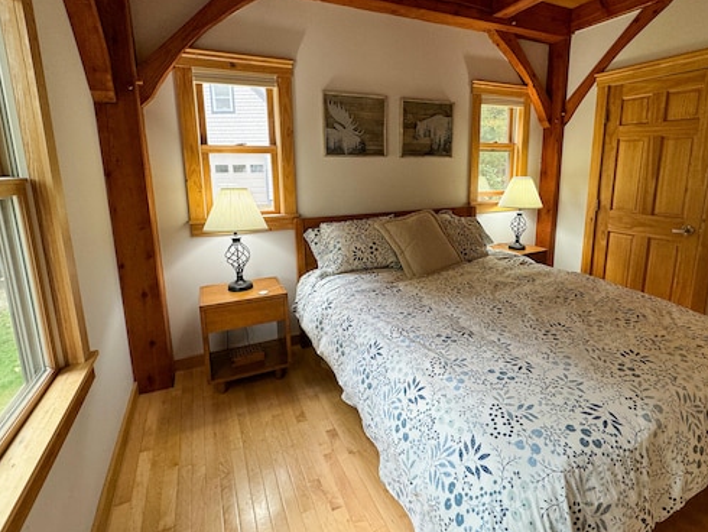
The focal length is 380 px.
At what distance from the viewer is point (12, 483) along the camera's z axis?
3.08 feet

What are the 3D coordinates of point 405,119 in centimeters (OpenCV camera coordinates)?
(40, -115, 286)

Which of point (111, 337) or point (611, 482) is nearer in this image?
point (611, 482)

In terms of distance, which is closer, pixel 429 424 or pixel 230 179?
pixel 429 424

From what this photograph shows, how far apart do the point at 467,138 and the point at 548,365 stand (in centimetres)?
234

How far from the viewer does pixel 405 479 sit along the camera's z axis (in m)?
1.24

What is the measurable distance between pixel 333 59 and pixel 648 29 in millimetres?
2324

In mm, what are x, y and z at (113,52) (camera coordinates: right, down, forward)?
(-1236, -1112, 1979)

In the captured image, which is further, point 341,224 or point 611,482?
point 341,224

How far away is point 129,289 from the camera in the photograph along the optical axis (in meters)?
2.29

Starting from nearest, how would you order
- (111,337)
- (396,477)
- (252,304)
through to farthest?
(396,477) < (111,337) < (252,304)

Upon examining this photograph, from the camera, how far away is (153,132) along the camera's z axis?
2.31 meters

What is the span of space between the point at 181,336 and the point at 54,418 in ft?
5.03

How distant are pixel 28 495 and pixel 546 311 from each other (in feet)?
6.05

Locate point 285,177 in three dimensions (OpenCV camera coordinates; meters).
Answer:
(-0.46, -0.62, 2.62)

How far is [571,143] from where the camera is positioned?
3249 millimetres

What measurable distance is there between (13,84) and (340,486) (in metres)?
1.83

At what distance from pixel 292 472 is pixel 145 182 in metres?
1.67

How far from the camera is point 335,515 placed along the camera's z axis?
160 cm

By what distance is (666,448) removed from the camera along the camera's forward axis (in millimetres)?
1104

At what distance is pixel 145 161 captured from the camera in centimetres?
216

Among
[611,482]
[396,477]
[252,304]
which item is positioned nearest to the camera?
[611,482]

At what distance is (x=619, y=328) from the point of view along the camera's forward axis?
1.56 metres
